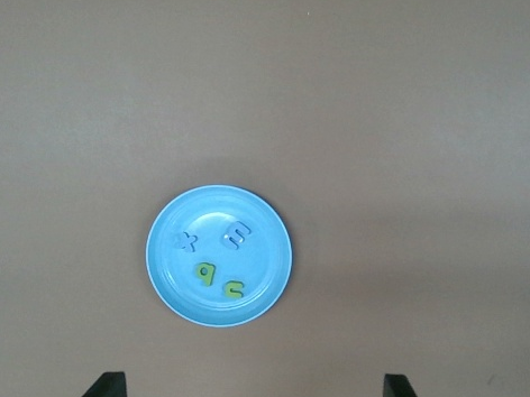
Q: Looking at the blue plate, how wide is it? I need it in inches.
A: Around 7.9 inches.
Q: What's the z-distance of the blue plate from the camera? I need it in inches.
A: Around 24.3 inches.
